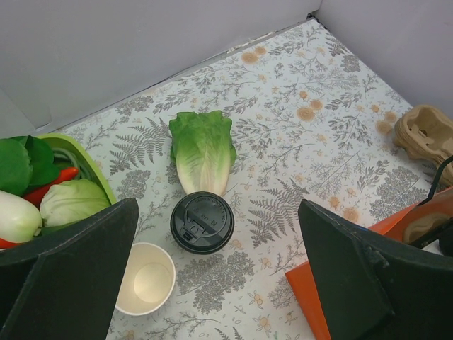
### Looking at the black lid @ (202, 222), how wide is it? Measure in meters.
It's about 0.087 m across.

